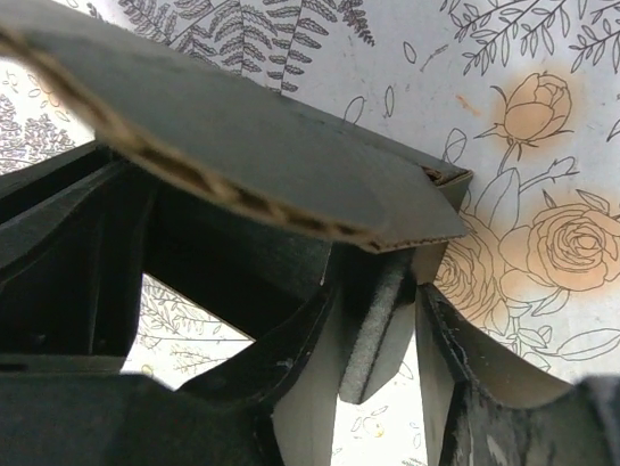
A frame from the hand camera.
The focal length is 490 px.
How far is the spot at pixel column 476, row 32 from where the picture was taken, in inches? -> ~5.0 in
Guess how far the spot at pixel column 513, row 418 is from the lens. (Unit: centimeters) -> ~4.2 cm
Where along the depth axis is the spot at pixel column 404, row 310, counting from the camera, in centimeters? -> ~14.6 cm
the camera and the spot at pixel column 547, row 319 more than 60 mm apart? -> yes
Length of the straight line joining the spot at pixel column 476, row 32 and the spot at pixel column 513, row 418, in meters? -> ~0.114 m
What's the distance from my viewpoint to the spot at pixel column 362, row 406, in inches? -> ~7.6 in
